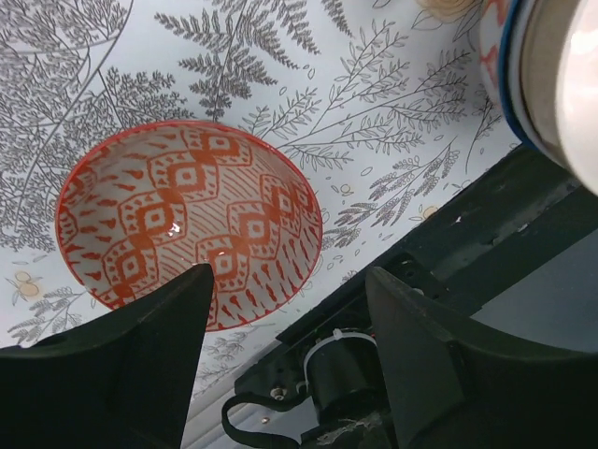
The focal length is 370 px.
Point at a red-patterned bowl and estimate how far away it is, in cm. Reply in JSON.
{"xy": [169, 196], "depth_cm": 20.2}
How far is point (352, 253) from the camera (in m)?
0.262
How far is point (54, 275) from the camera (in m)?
0.231
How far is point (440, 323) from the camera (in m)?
0.086
